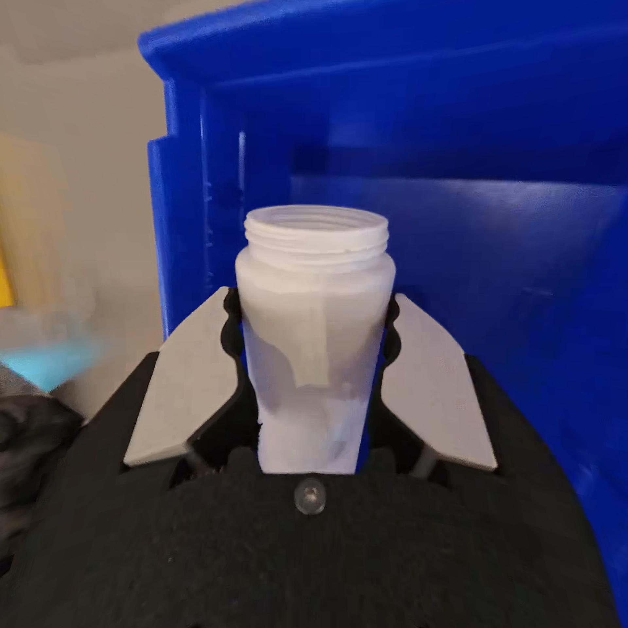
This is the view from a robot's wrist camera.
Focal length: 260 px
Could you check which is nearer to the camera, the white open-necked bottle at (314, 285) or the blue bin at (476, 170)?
the white open-necked bottle
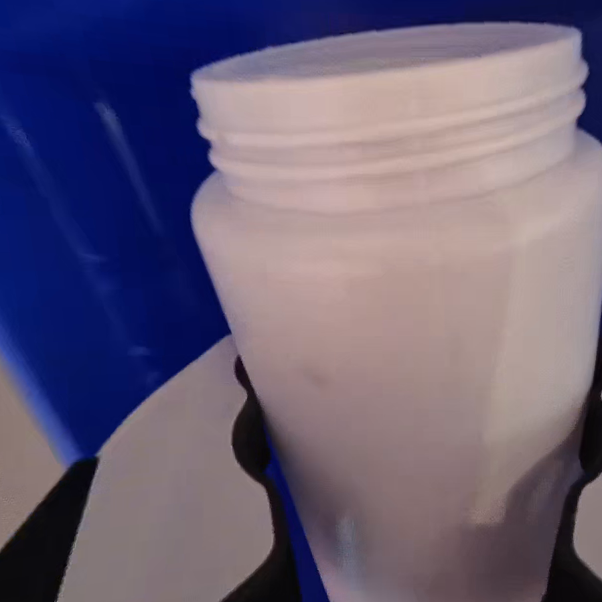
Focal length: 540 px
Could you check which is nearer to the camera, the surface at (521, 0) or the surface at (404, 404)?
the surface at (404, 404)
